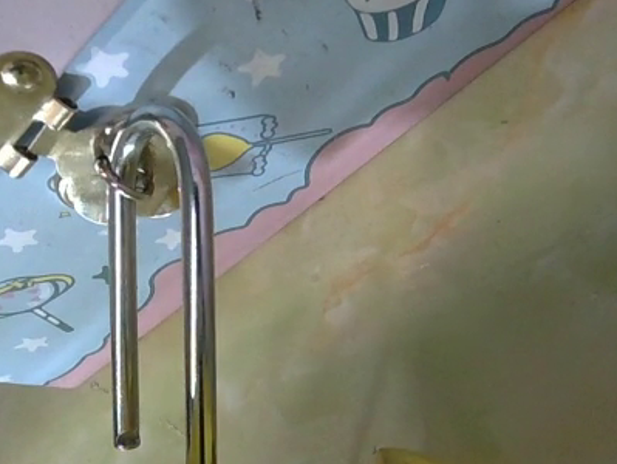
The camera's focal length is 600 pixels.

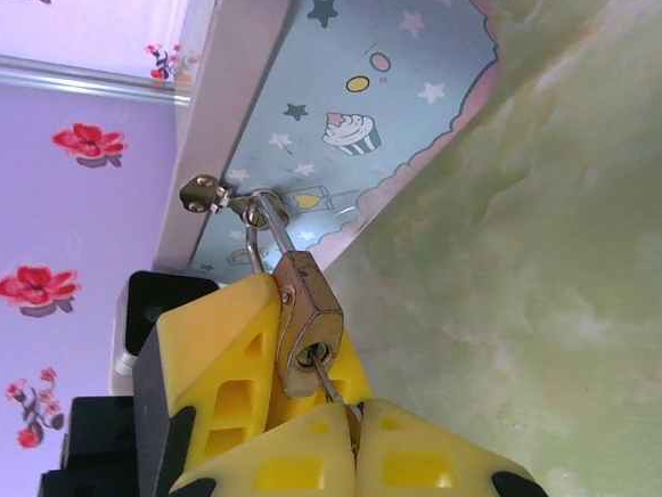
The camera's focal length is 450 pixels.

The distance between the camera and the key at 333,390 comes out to 10.6 centimeters.
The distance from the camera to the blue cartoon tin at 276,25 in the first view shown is 8.8 centimeters.
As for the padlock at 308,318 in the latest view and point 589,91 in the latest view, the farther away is point 589,91 in the latest view.
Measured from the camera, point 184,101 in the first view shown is 9.4 centimeters away.
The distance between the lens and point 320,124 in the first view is 10.8 centimeters.
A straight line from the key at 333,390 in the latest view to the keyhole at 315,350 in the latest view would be 1.1 centimeters long.
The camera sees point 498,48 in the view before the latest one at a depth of 10.7 centimeters.
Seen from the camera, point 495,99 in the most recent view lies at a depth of 16.1 centimeters.
